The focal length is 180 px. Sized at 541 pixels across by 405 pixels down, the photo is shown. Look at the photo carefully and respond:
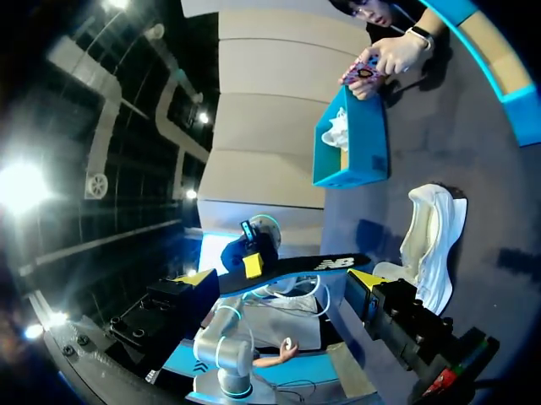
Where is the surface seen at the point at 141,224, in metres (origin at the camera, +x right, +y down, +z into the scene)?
(-3.867, 0.476, 3.746)

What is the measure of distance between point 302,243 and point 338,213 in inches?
55.66

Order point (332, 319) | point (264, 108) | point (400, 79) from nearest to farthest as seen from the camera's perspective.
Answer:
point (400, 79)
point (332, 319)
point (264, 108)

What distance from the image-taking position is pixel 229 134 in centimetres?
211.0

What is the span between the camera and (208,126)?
491.7 centimetres

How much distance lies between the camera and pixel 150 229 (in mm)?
4065

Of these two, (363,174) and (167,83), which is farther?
(167,83)

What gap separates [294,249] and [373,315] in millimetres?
2193

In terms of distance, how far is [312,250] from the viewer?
222.3 cm

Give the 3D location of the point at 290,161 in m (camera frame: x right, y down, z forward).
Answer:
(0.097, -0.574, 2.171)

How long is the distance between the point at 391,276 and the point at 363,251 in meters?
0.333

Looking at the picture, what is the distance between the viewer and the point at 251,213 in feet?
6.439

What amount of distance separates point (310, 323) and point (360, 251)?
61.9cm

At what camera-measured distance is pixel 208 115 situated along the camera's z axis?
4.799 meters

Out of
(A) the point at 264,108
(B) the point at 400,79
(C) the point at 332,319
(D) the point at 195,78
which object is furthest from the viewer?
(D) the point at 195,78

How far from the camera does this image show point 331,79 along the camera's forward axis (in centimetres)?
177.2

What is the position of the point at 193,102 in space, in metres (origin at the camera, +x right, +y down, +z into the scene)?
(-2.837, -3.371, 4.462)

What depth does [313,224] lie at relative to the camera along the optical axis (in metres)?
2.055

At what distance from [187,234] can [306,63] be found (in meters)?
6.249

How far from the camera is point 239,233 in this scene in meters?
2.116

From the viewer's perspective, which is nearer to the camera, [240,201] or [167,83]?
[240,201]

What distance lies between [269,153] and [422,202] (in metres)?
2.103

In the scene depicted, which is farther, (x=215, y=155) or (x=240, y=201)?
(x=215, y=155)
